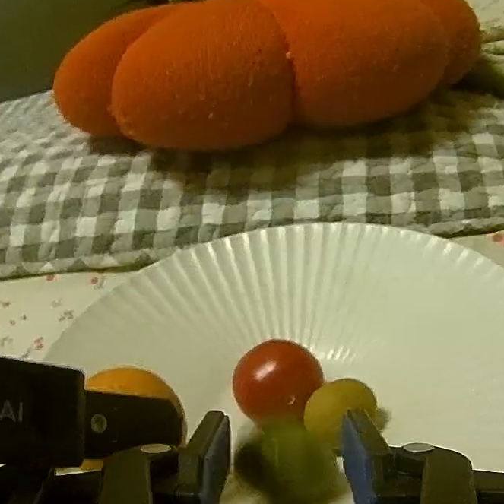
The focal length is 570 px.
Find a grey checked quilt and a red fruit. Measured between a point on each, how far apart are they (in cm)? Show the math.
Grey checked quilt: pixel (34, 199), depth: about 39.8 cm
Red fruit: pixel (275, 378), depth: about 21.9 cm
Difference in the image plane: about 21.4 cm
Depth difference = 39.8 - 21.9 = 17.9 cm
Distance = sqrt(difference in the image plane^2 + depth difference^2) = sqrt(21.4^2 + 17.9^2) = 27.9 cm
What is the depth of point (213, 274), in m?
0.293
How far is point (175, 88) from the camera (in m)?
0.341
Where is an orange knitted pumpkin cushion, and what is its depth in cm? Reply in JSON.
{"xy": [224, 72], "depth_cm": 33.6}
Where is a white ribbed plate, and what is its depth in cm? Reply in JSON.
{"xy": [457, 350], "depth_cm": 22.8}
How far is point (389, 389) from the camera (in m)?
0.234
